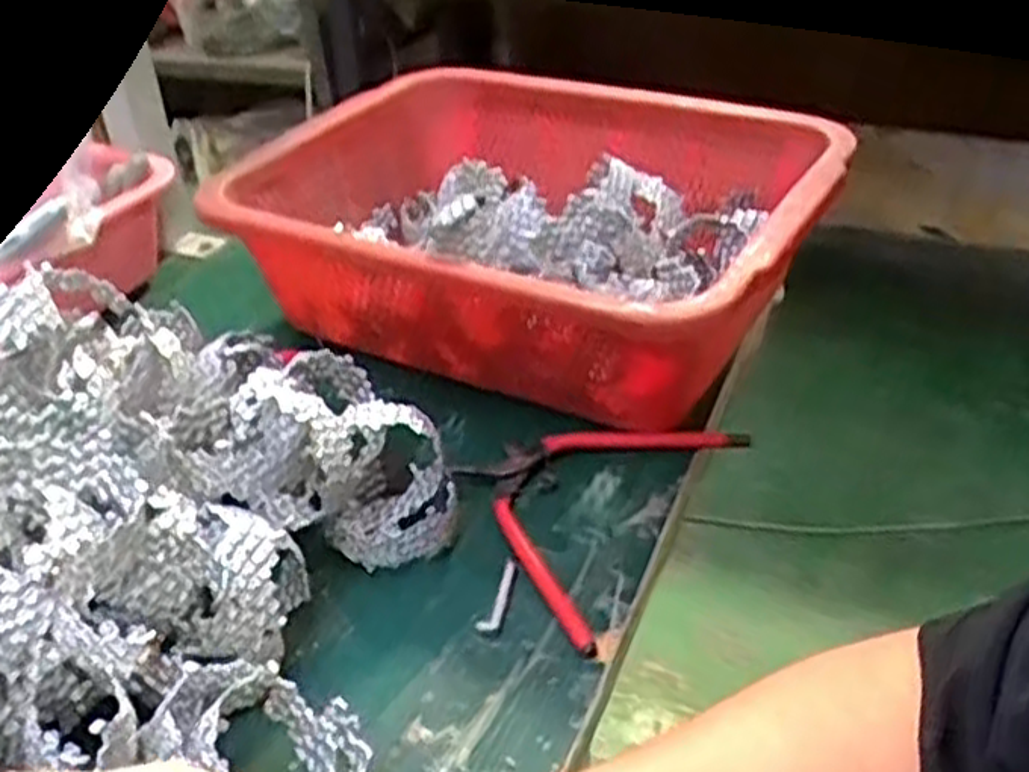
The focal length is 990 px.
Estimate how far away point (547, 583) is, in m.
0.48
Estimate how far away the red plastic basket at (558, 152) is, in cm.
60.9
